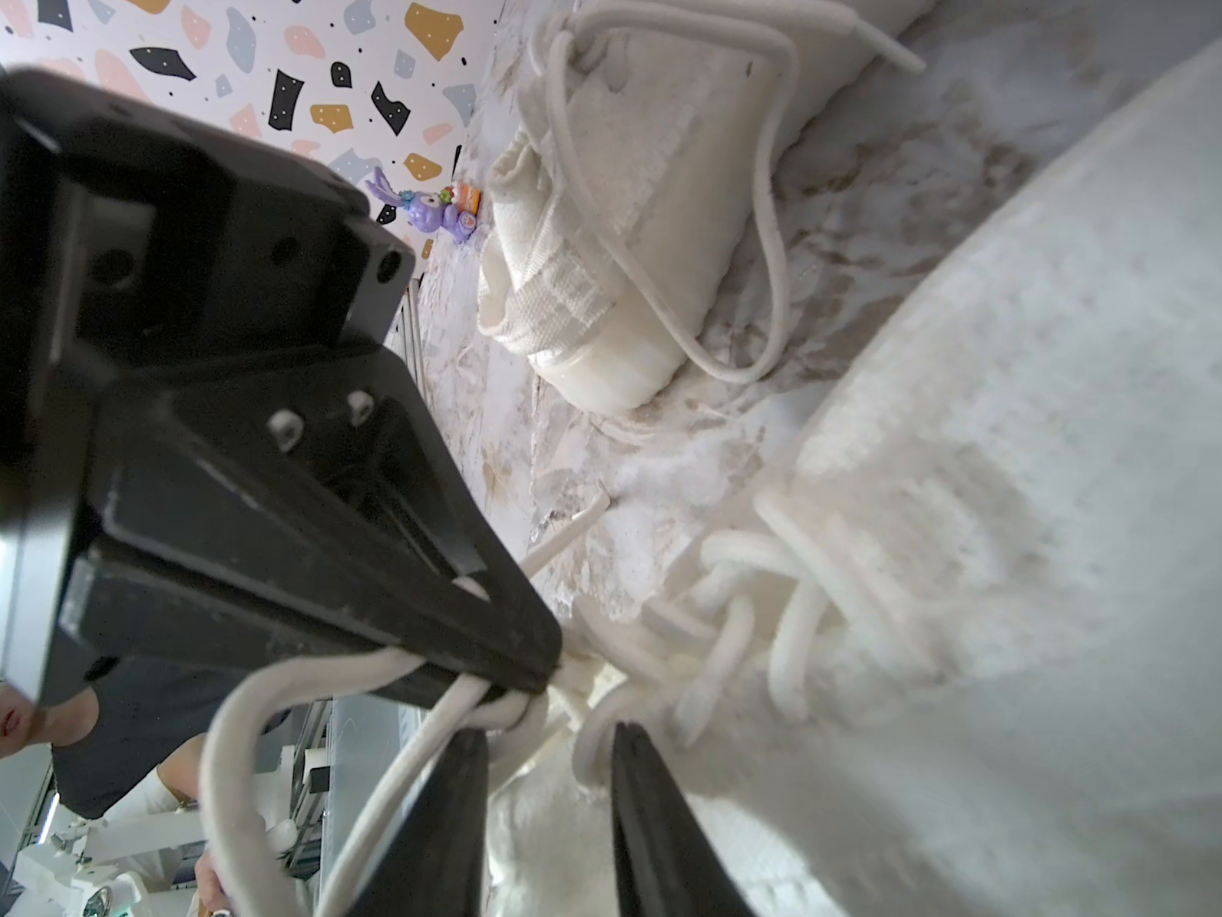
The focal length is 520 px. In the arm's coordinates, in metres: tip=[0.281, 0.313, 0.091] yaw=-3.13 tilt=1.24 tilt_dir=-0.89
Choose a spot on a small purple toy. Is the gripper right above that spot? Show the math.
Small purple toy: at (429, 213)
Going straight down, the gripper lands at: (568, 750)
Error right in the image ≈ -0.249 m
Error up in the image ≈ 0.350 m
Image right, in the arm's axes = (cos(yaw), sin(yaw)) = (cos(-3.13), sin(-3.13)) = (-1.000, -0.012)
Image up, in the arm's axes = (-sin(yaw), cos(yaw)) = (0.012, -1.000)
Move = error right · image right + error up · image up = -0.249 · (-1.000, -0.012) + 0.350 · (0.012, -1.000) = (0.253, -0.347) m
Goal = tip + move = (0.281, 0.313) + (0.253, -0.347) = (0.534, -0.034) m
Length of the move = √(0.253² + (-0.347)²) = 0.429 m
Lined up (within 0.02 m)? 0.429 ≥ 0.02, so no
